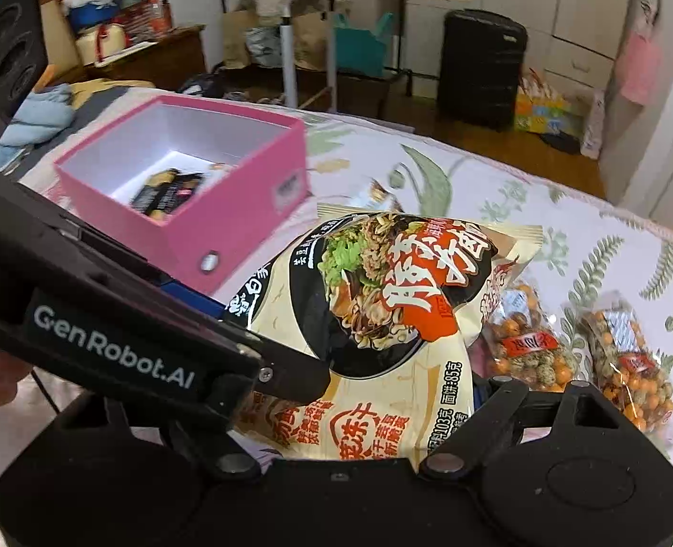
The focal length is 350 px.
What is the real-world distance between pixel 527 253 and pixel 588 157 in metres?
1.745

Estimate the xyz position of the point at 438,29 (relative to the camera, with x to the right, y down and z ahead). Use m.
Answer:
(0.475, -1.145, 1.328)

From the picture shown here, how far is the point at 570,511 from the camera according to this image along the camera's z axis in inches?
1.41

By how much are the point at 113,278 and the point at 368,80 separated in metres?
1.640

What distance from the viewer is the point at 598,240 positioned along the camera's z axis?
37.6cm

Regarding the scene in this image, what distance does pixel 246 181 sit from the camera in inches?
12.75

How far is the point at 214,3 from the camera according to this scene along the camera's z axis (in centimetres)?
141.3

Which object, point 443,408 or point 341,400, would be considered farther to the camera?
point 341,400

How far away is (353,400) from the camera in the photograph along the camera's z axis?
0.116 meters

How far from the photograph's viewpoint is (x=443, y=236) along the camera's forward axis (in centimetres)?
14.6

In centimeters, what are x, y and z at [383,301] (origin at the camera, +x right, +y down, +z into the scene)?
(1.8, 1.0, 13.2)

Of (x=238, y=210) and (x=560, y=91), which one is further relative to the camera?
(x=560, y=91)

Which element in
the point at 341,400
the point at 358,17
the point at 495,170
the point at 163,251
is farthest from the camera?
the point at 358,17

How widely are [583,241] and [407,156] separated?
27.8cm

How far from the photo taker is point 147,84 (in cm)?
97.2

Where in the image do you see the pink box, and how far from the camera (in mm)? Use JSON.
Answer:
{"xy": [229, 218], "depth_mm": 327}

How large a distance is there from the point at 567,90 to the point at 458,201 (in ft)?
4.984

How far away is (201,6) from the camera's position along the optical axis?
1358 millimetres
